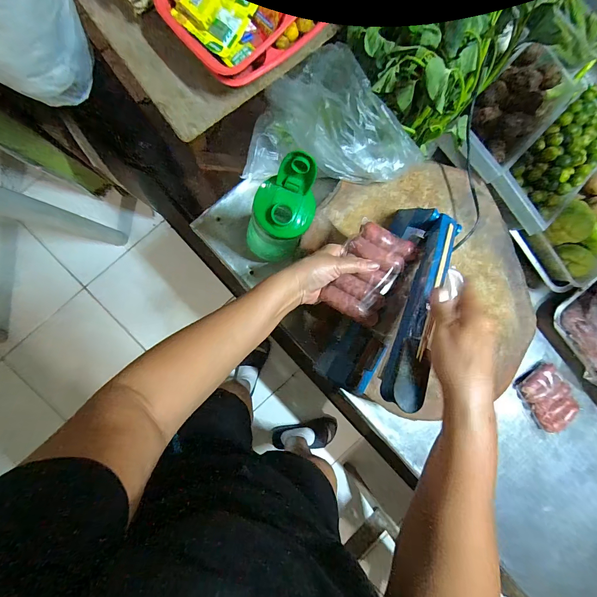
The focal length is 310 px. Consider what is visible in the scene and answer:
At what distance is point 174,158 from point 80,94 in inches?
25.74

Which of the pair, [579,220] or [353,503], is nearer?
[579,220]

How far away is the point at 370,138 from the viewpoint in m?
0.472

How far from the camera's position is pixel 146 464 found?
26.2cm

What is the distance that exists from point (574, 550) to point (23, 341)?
169.2 cm

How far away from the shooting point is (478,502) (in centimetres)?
27.7

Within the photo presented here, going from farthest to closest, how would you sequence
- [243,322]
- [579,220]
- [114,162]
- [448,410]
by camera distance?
1. [114,162]
2. [579,220]
3. [243,322]
4. [448,410]

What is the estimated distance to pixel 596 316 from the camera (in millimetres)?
608

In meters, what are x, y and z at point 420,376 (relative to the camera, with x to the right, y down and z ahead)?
(0.126, 0.081, 0.323)

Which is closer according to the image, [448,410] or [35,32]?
[448,410]

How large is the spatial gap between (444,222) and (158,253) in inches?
42.52

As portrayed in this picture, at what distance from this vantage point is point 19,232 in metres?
1.089

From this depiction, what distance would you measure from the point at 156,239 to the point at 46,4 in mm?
875

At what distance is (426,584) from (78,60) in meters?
0.765

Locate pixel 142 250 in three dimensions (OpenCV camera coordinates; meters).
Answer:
(-0.587, -0.180, 1.184)

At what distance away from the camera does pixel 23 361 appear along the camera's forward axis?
1.134m

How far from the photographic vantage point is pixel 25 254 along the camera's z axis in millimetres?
1086

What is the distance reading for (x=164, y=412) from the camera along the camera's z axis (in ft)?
1.029

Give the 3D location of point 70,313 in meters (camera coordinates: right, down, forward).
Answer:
(-0.843, 0.055, 1.160)

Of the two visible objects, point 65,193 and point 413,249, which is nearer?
point 413,249

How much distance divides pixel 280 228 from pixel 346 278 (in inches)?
4.90

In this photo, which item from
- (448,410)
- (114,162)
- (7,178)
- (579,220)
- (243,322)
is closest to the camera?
(448,410)

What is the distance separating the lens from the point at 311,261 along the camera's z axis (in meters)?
0.401
